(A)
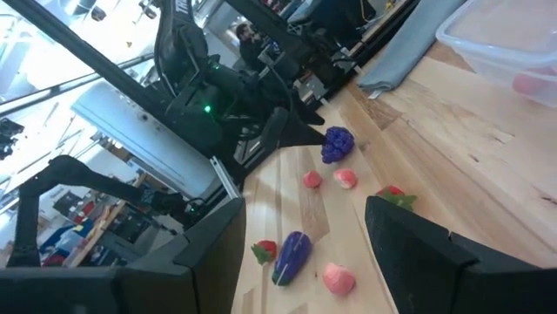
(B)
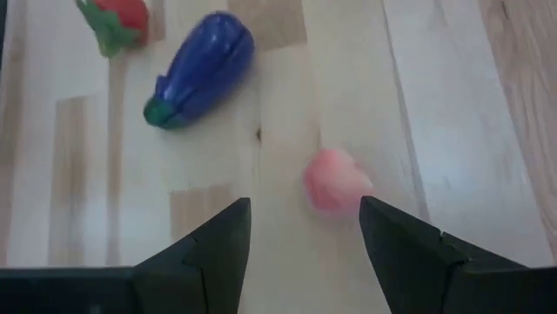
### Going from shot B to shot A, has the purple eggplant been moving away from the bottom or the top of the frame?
the top

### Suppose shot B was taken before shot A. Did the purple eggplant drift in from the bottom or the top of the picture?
the top

